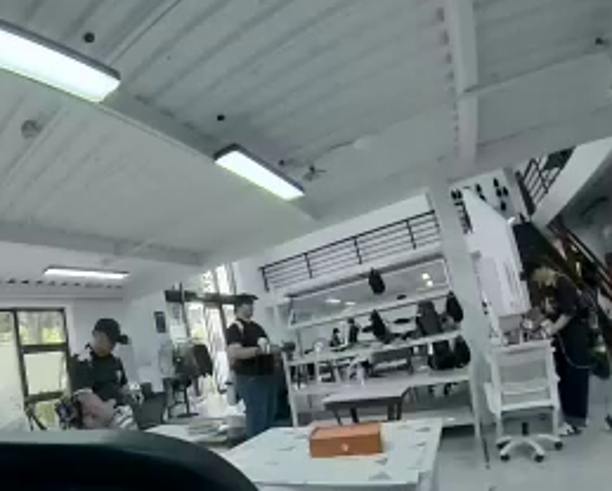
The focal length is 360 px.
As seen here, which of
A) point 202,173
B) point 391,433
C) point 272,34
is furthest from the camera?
point 202,173

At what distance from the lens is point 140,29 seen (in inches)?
65.90

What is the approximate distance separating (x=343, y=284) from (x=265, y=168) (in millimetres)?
2190

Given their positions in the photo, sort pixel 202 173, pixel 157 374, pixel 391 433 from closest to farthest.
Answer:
1. pixel 391 433
2. pixel 202 173
3. pixel 157 374

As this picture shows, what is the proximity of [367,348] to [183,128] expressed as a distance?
2803 mm

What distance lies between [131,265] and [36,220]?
1666 millimetres

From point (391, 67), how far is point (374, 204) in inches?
79.91

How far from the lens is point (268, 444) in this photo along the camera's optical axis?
1355 millimetres

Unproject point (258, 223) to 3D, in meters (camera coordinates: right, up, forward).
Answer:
(-0.609, 0.305, 4.874)

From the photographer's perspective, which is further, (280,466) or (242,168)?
(242,168)

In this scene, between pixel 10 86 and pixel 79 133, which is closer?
pixel 10 86

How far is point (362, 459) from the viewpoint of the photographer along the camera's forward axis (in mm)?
1049

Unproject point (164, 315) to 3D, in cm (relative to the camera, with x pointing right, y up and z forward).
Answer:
(-217.1, -105.1, 523.4)

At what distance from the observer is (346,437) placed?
1120 millimetres

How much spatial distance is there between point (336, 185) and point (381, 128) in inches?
46.90

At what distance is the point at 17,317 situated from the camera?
145.77 inches

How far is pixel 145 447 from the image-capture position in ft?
0.377

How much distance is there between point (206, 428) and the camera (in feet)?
6.371

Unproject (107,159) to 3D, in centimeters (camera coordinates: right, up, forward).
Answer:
(-146.7, 74.9, 253.2)

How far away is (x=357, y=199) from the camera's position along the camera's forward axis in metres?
4.624

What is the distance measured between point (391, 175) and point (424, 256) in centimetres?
97.7

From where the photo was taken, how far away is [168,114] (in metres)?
2.371

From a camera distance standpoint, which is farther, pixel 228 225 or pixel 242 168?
pixel 228 225
